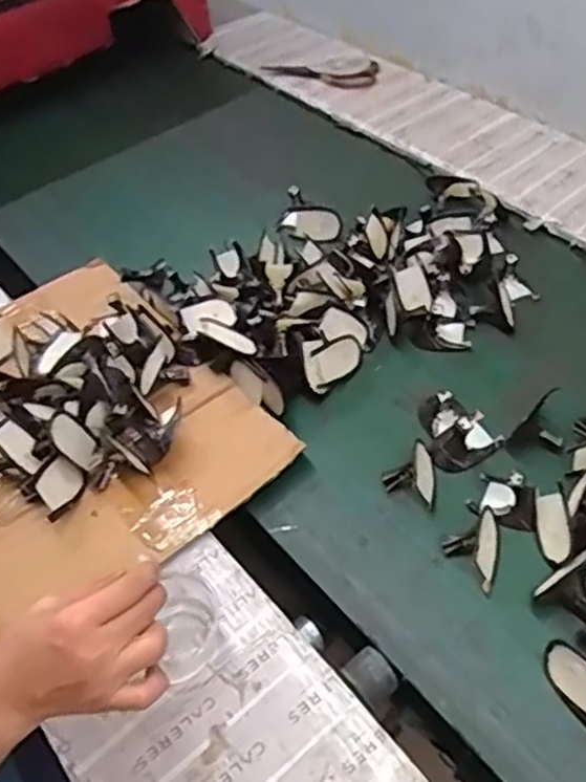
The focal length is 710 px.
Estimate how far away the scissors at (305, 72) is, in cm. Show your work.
Opposite edges: (264, 70), (379, 64)
Actual size parallel to the image plane ~ 20.5 cm
Size in the image = sqrt((379 - 264)**2 + (70 - 64)**2) = 115 px
Distance = focal length * actual size / size in the image = 710 * 20.5 / 115 = 126.6 cm
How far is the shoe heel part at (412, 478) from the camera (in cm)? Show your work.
Opposite edges: (418, 440), (430, 510)
Actual size parallel to the image plane ~ 7.0 cm
Size in the image = sqrt((430 - 418)**2 + (510 - 440)**2) = 71 px
Distance = focal length * actual size / size in the image = 710 * 7.0 / 71 = 70.0 cm
